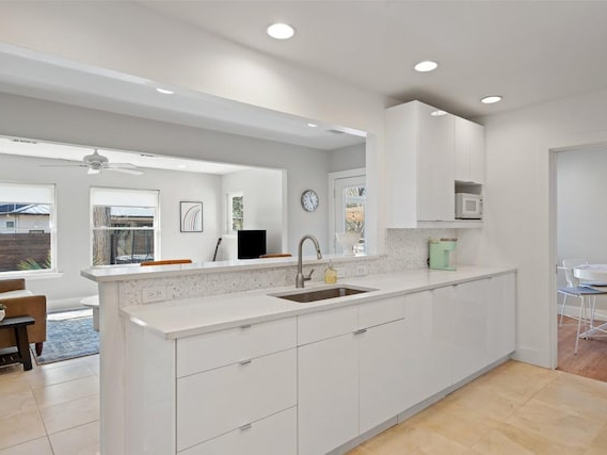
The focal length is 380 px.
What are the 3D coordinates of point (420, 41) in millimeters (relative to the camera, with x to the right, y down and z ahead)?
(721, -1145, 2314)

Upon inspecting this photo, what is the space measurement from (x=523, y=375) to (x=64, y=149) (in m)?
6.13

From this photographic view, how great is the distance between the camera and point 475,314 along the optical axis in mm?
3044

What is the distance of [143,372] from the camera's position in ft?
5.81

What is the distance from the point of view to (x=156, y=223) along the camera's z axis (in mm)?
7649

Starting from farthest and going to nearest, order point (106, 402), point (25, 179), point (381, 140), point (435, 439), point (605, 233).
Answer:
1. point (25, 179)
2. point (605, 233)
3. point (381, 140)
4. point (435, 439)
5. point (106, 402)

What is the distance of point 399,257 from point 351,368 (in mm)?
1537

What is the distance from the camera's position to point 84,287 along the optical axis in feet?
22.1

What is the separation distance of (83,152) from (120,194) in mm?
1609

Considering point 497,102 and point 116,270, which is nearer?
point 116,270

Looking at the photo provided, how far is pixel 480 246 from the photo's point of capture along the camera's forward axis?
3.82 metres

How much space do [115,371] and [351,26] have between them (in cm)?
223

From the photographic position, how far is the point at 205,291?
2258 millimetres

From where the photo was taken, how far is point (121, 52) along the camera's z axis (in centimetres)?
194

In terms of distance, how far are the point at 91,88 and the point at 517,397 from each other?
4.38 meters

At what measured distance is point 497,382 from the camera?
3.10m

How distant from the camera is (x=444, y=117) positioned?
3.27 meters

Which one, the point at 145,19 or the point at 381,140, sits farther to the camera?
the point at 381,140

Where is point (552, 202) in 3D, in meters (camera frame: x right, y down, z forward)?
(2.24, -0.22, 3.35)

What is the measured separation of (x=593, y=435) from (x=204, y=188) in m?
7.28

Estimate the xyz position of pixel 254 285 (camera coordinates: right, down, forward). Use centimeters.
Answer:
(-31, 37, 247)

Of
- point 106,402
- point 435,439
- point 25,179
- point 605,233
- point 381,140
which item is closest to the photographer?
point 106,402
